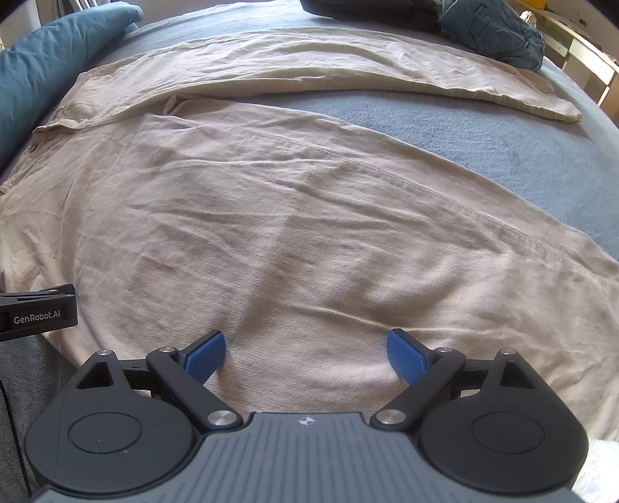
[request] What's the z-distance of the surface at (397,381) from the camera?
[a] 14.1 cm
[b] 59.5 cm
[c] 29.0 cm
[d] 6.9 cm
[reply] a
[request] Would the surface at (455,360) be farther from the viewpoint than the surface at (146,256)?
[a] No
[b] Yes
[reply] a
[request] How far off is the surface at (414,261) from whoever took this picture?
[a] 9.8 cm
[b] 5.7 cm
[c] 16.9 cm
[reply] c
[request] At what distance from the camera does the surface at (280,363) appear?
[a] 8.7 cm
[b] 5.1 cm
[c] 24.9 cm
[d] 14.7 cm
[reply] d
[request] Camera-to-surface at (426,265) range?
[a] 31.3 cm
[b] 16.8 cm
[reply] b
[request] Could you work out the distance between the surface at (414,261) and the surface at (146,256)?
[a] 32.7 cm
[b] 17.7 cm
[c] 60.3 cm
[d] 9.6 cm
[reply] b
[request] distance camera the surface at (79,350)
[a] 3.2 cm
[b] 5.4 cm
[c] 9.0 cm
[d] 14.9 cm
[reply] d
